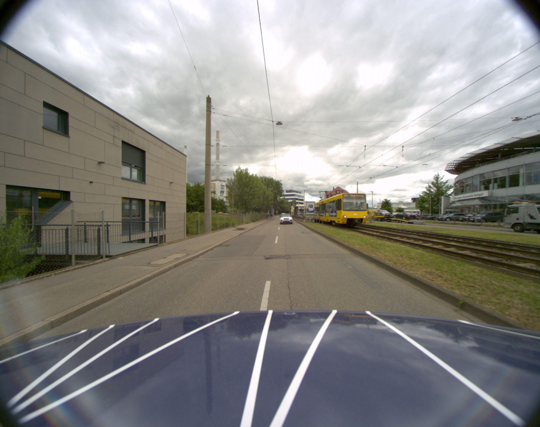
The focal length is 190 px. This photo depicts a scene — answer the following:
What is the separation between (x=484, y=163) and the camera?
41.3 m

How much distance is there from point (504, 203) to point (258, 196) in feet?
132

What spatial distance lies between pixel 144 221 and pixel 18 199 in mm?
5480

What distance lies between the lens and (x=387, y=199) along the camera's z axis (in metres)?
50.8

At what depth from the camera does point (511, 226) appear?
17.6 m

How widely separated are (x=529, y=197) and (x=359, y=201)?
29.0m

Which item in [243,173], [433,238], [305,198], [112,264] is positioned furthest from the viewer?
[243,173]

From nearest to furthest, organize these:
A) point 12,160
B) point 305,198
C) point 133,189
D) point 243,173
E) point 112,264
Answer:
point 112,264, point 12,160, point 133,189, point 305,198, point 243,173

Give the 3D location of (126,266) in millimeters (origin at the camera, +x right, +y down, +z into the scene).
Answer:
(-4606, 1635, 6044)

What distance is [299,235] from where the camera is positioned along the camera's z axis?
50.4ft

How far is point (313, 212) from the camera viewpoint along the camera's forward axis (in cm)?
2932

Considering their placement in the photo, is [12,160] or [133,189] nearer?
[12,160]

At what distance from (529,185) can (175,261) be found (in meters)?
47.2

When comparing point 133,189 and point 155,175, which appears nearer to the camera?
point 133,189

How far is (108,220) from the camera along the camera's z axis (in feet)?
34.5

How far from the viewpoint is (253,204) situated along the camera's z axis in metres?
34.9

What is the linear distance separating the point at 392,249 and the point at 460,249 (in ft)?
11.5

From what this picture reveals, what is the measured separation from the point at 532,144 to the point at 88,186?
53753 mm

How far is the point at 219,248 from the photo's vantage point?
9.97 metres

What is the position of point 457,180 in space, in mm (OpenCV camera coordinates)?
(43935, -8219, 44719)

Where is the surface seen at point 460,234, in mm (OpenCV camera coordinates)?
(13818, 1402, 13838)

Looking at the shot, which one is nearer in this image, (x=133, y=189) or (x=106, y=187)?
(x=106, y=187)

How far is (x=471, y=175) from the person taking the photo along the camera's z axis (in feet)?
122
